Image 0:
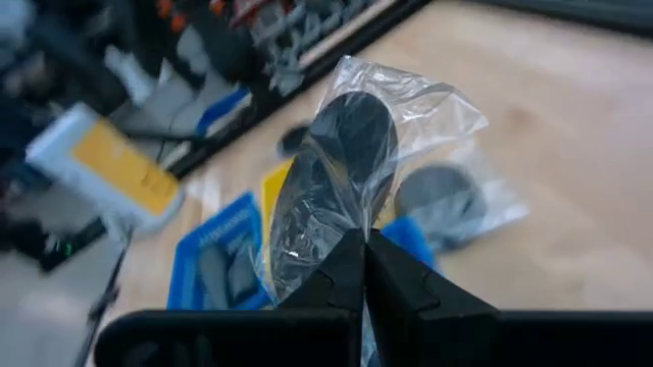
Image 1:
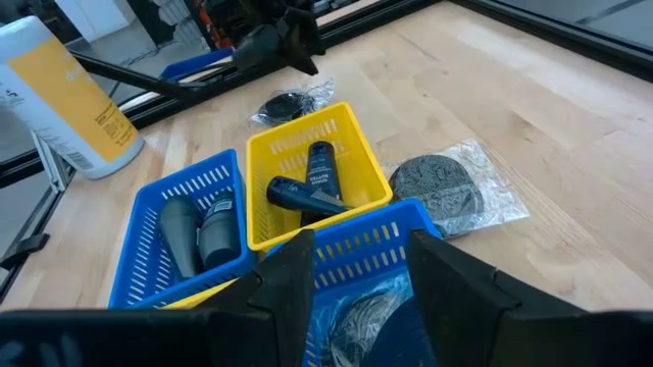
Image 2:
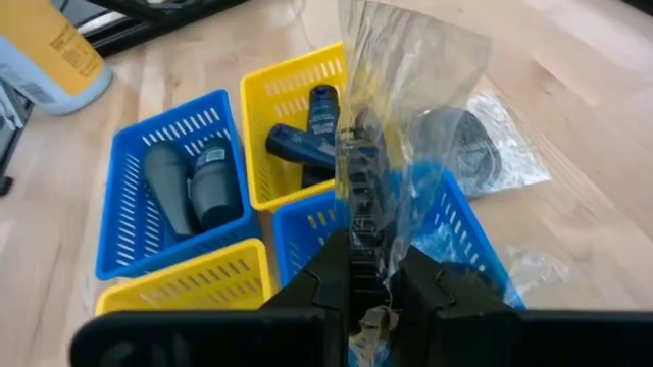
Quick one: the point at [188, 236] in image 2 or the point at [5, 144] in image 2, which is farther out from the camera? The point at [5, 144] in image 2.
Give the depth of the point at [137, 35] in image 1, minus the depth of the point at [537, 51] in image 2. 373.3 cm.
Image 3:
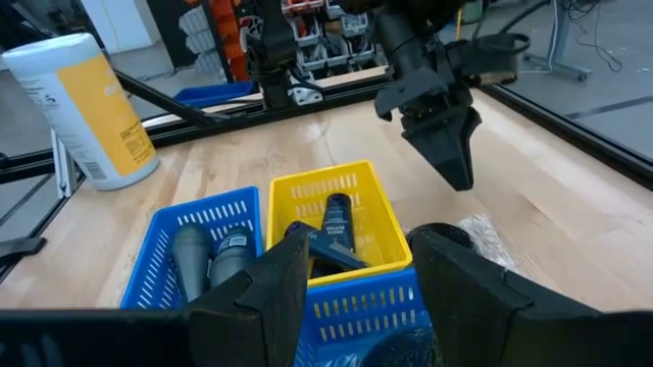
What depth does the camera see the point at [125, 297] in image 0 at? 48.9 cm.
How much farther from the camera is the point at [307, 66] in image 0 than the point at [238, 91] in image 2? 26.5 cm.
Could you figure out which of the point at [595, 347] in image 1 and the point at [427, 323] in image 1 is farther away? The point at [427, 323] in image 1.
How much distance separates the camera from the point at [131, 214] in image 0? 55.4 cm.
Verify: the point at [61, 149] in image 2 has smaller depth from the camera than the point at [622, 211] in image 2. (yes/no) No.
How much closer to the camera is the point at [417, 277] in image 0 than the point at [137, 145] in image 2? 23.7 cm.
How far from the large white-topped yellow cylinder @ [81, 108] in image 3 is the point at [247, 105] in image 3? 28.3 cm.
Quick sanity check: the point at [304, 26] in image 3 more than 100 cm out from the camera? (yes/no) Yes.
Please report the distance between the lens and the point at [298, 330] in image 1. 7.8 cm.
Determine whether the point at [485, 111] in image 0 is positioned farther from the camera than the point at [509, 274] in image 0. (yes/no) Yes.
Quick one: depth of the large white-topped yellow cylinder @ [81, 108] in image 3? 44.5 cm.
